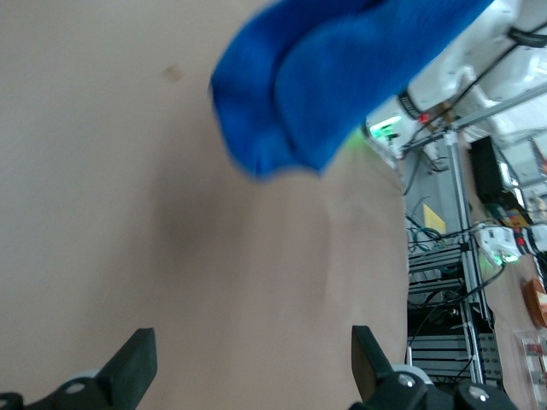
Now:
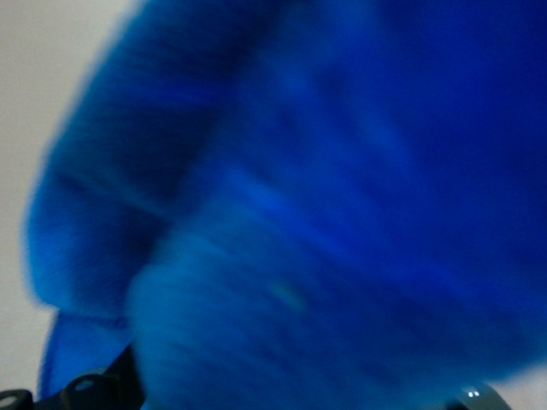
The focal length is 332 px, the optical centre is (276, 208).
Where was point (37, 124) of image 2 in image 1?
out of view
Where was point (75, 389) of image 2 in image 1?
on the gripper
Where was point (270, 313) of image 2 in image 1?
[355, 82]
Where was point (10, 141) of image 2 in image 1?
out of view
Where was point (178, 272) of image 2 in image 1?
[309, 57]
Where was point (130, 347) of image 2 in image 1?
on the gripper
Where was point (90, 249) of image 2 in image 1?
[258, 32]
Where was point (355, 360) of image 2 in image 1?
on the gripper
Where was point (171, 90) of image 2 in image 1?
out of view
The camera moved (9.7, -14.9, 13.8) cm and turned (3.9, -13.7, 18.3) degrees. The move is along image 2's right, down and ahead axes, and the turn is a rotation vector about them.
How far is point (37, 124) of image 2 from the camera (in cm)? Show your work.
Same point in image 1: out of view, so can't triangulate
Depth by eye ≈ 45.8 cm
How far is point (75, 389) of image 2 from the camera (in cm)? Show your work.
Same point in image 1: it moves with the camera, so can't triangulate
Depth by eye ≈ 10.3 cm
